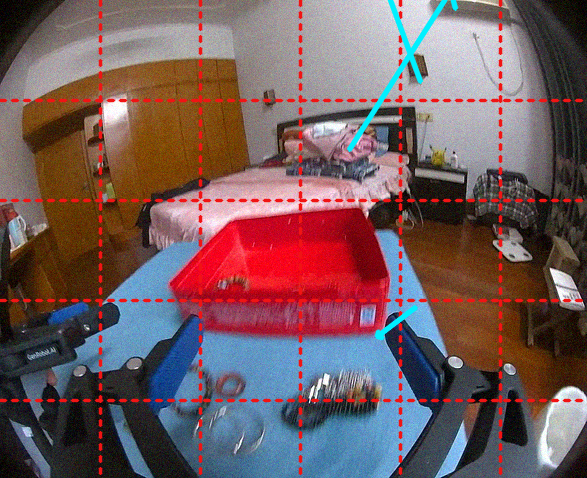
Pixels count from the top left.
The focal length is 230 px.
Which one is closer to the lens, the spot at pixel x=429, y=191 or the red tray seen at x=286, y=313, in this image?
The red tray seen at x=286, y=313 is closer.
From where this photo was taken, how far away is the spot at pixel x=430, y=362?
The depth is 0.2 ft.
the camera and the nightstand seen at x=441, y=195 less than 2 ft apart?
no
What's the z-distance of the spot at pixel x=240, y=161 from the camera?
It's roughly 11.5 ft from the lens.
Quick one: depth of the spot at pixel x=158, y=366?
About 0.2 ft from the camera.
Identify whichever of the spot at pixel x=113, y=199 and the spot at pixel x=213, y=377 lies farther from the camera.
The spot at pixel x=113, y=199 is the more distant one.
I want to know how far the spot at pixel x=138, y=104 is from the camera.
Roughly 6.6 ft.
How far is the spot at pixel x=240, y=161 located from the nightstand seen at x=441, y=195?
Roughly 10.1 ft in a straight line.
